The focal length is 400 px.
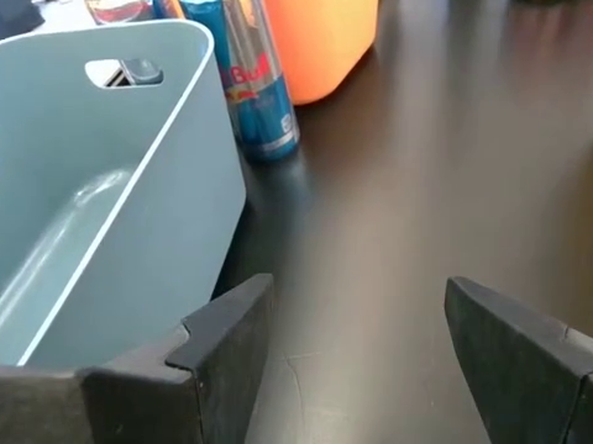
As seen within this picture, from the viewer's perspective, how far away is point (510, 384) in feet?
0.237

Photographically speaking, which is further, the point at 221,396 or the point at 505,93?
the point at 505,93

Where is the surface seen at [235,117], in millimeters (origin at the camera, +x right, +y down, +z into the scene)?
(-48, -83, 325)

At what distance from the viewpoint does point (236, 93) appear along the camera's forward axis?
0.304 metres

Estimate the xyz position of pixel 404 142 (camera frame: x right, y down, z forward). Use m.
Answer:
(0.094, -0.069, 0.340)

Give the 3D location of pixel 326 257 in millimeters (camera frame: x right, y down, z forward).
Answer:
(21, 24, 275)

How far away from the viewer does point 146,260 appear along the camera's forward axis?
19.2 cm

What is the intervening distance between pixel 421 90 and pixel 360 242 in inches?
7.75

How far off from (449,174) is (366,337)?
0.152 m

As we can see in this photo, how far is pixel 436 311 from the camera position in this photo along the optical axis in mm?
226

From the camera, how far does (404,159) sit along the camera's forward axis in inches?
12.83

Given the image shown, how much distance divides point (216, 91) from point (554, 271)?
0.233 meters

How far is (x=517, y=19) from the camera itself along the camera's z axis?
442mm

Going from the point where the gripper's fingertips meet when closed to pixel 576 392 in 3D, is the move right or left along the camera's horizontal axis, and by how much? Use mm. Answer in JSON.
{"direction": "right", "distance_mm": 23}

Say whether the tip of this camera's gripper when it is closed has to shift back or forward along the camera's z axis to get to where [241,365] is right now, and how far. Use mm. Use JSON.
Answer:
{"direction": "back", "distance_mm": 29}

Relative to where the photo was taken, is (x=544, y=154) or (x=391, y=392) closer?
(x=391, y=392)

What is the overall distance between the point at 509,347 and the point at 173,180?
17.5cm

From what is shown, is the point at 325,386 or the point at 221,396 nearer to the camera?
the point at 221,396

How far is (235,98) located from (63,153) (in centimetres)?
15.8

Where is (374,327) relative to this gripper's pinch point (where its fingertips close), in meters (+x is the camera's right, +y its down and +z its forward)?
(0.028, 0.041, 0.122)

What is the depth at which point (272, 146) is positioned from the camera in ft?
1.133

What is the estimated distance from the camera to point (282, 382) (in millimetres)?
222

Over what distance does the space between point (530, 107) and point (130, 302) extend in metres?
0.351

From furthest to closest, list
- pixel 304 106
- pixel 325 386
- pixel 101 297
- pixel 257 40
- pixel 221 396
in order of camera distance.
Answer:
pixel 304 106, pixel 257 40, pixel 325 386, pixel 101 297, pixel 221 396

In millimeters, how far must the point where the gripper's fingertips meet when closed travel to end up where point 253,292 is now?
33

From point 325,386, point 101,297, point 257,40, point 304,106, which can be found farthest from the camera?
point 304,106

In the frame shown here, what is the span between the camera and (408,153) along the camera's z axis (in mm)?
330
